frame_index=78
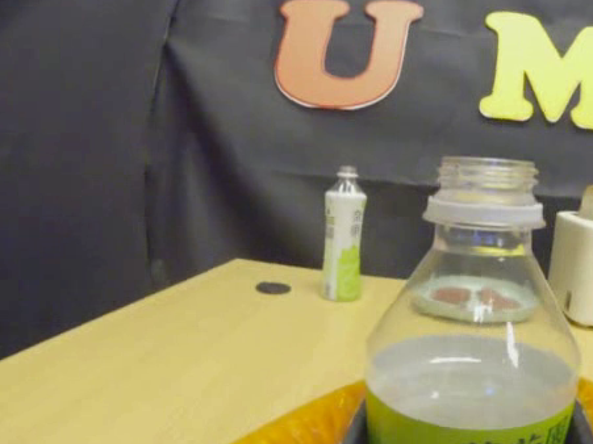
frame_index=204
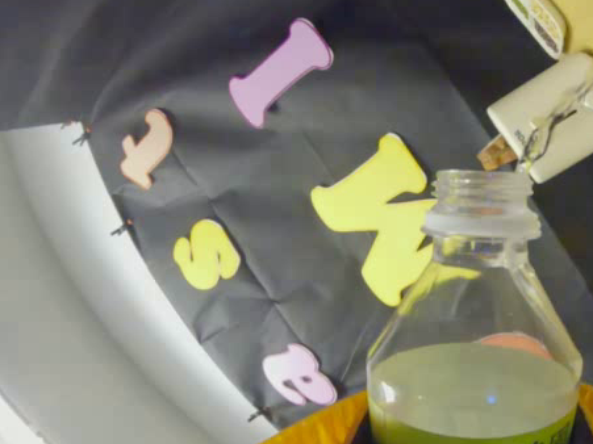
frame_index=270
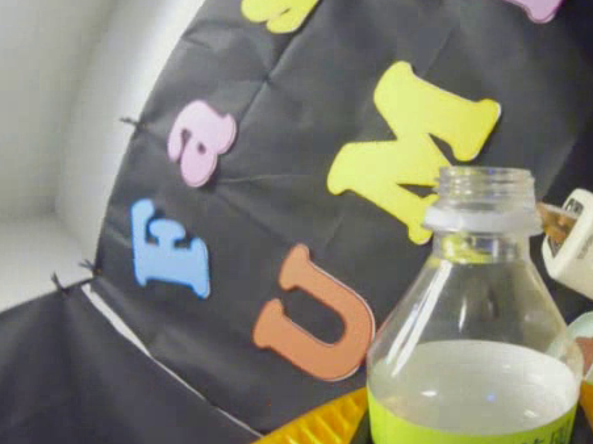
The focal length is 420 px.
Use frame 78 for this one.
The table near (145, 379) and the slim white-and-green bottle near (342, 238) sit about 14.1 inches from each other.
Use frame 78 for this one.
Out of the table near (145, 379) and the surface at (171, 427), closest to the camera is the surface at (171, 427).
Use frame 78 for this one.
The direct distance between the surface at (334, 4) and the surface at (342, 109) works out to 11.1 inches.
